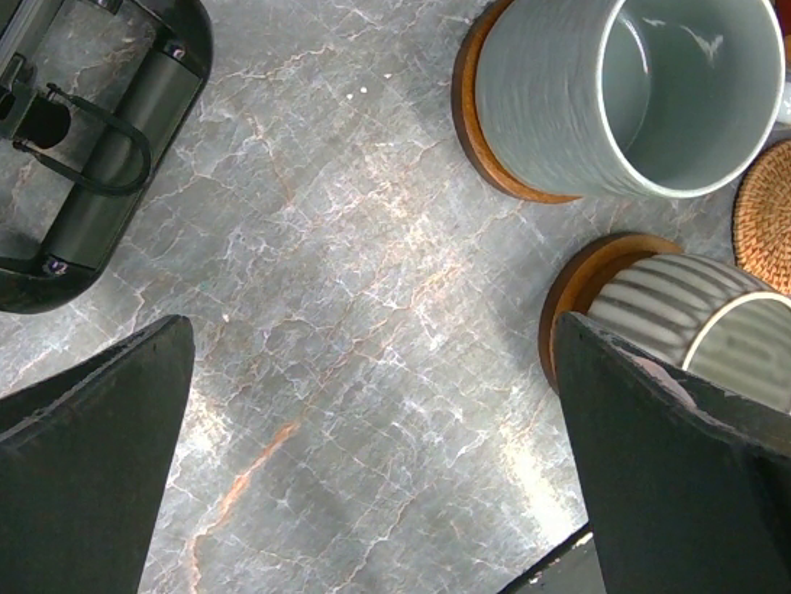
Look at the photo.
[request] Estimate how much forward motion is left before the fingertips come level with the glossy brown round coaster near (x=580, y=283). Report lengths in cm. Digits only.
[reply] 11.8
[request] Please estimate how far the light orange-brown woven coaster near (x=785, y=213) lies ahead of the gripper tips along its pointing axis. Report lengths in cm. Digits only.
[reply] 18.1
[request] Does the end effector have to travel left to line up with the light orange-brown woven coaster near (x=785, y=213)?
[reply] No.
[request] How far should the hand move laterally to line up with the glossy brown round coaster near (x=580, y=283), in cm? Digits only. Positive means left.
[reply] -11.2
